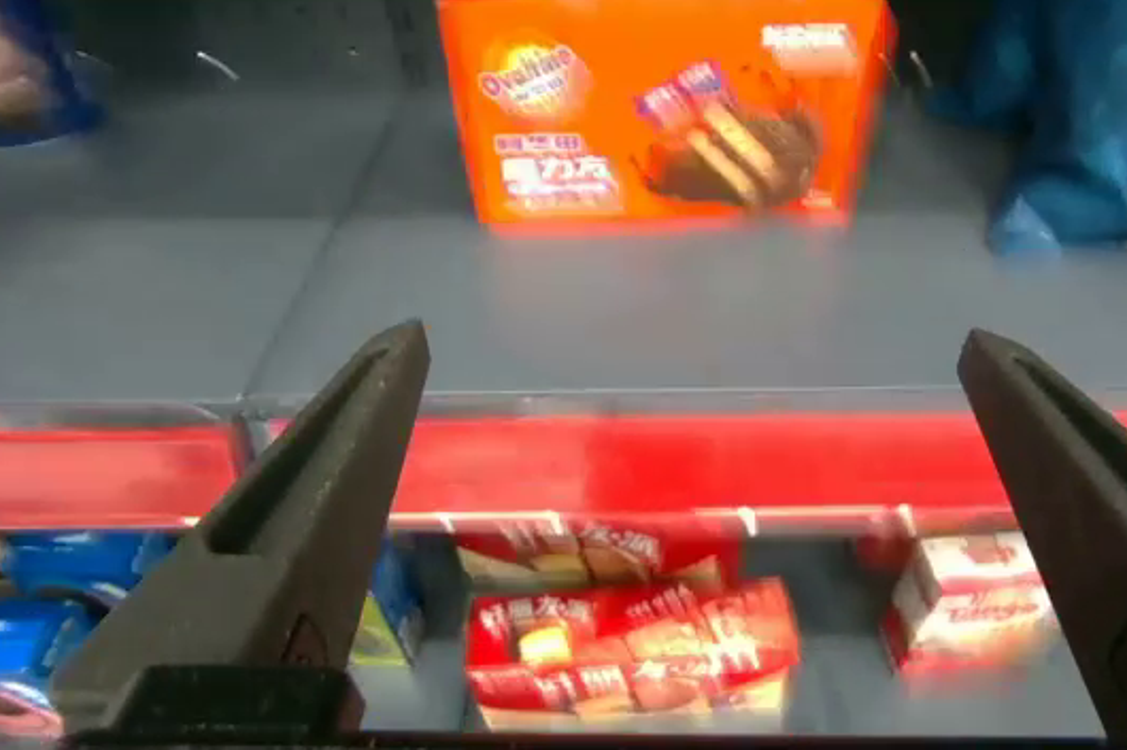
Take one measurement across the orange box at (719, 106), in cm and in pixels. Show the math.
Real size ≈ 18.2 cm
Edges: (456, 106), (875, 106)
Size in the image = 875 − 456 = 419 px
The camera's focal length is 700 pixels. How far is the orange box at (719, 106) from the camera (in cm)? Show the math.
Distance from the camera = focal length × real size ÷ size in the image = 700 × 18.2 ÷ 419 = 30.4 cm
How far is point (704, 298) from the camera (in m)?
0.298
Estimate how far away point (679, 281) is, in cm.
30.7
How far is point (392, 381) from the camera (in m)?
0.107
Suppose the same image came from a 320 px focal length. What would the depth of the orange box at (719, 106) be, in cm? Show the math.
Distance from the camera = focal length × real size ÷ size in the image = 320 × 18.2 ÷ 419 = 13.9 cm
